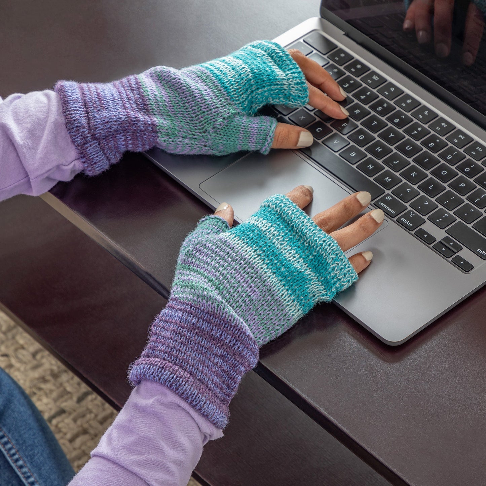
How wide is the white and teal striped knit at (239, 300), for grasping purposes? I need it in m. Answer in JSON.

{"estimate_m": 0.101}

How long is the striped knitted mitten at (184, 107), as best you can tell? I need it in m. Answer in JSON.

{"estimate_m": 0.210}

How wide does the hand have to open to take the striped knitted mitten at (184, 107)? I need it in m. Answer in JSON.

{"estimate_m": 0.072}

